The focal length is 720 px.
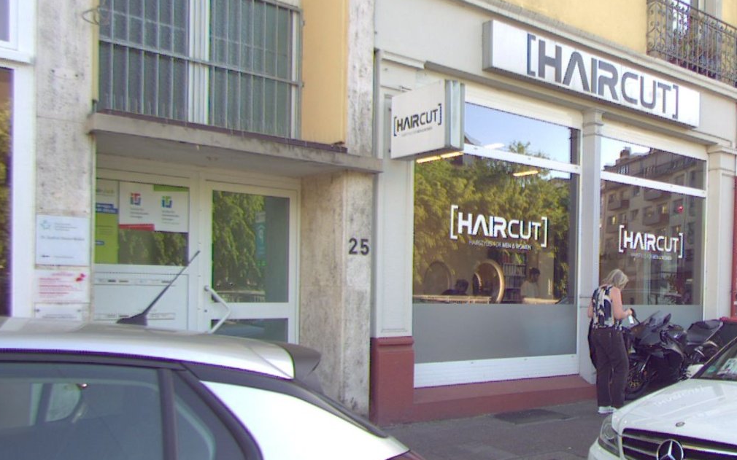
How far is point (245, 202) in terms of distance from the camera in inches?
360

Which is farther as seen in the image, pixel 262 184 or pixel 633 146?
pixel 633 146

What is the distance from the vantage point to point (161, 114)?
6.43 meters

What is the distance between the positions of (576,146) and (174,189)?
4996 millimetres

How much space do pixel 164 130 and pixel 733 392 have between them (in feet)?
15.1

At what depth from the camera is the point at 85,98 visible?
594 cm

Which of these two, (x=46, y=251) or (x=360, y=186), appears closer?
(x=46, y=251)

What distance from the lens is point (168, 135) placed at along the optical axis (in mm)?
6038

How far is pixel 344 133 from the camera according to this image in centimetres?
716

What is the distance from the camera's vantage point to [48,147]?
5.79 meters

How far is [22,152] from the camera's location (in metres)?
5.76

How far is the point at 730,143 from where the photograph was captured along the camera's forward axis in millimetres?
10620

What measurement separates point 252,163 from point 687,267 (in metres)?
7.17

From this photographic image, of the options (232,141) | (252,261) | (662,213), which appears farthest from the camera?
(662,213)

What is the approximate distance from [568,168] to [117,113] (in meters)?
5.51

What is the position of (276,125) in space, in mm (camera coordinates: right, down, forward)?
(-888, -1009, 7685)

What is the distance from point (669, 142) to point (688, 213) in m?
1.27

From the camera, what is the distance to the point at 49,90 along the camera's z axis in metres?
5.82

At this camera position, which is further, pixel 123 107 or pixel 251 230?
pixel 251 230

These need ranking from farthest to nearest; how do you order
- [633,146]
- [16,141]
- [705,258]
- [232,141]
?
[633,146] → [705,258] → [232,141] → [16,141]

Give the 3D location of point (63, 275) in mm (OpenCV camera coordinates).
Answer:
(-2230, 350, 5822)

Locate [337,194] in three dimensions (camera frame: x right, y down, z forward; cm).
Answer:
(-28, -32, 722)

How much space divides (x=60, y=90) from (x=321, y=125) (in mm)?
2422
